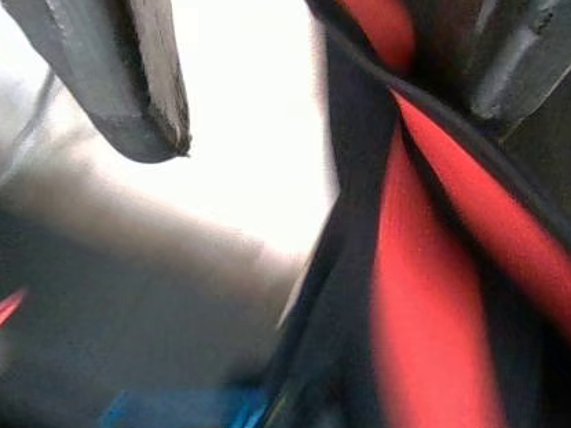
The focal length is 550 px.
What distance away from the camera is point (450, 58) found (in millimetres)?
80

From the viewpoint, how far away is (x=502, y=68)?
72 millimetres

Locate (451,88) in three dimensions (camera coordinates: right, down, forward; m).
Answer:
(0.025, -0.019, 0.081)

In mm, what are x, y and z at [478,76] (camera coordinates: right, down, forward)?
(27, -19, 75)

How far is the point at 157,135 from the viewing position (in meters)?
0.081

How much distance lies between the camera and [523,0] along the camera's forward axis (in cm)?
6.4

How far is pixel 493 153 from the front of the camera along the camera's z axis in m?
0.089

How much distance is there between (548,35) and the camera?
65 millimetres

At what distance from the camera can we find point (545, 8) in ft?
0.205

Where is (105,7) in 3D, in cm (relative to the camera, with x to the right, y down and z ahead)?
(-2.0, -2.3, 6.0)

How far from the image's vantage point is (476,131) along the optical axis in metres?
0.082

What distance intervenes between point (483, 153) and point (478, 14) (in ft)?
0.086

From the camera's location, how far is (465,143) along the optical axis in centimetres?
8.8
